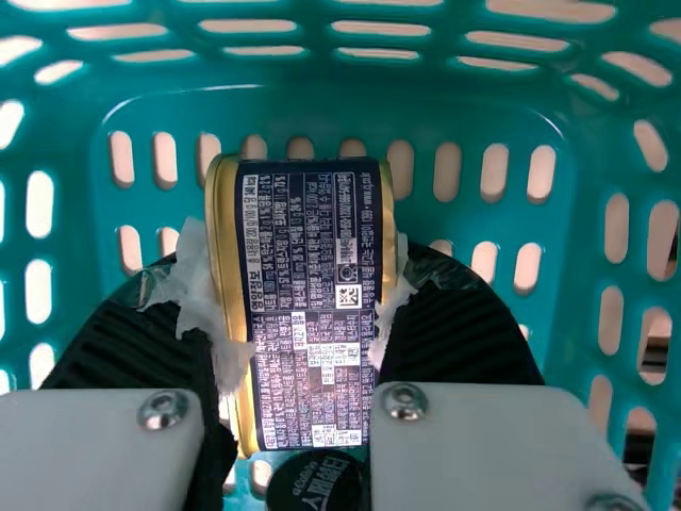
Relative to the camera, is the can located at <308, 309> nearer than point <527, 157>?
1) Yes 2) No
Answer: 1
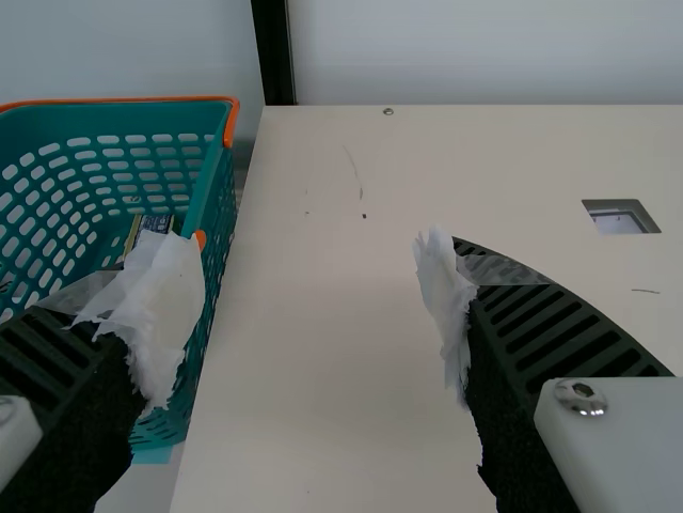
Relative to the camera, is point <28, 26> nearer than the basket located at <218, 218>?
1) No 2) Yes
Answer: 1
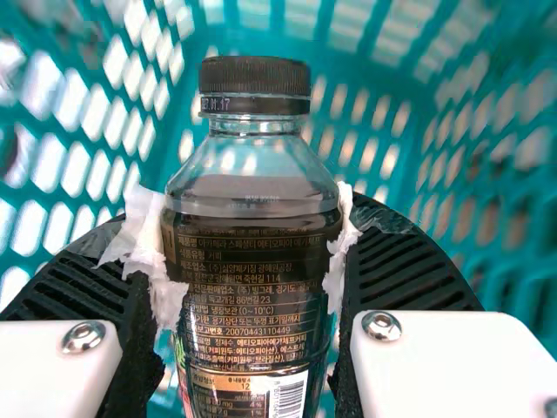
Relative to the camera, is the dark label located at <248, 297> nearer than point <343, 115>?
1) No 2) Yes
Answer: 2
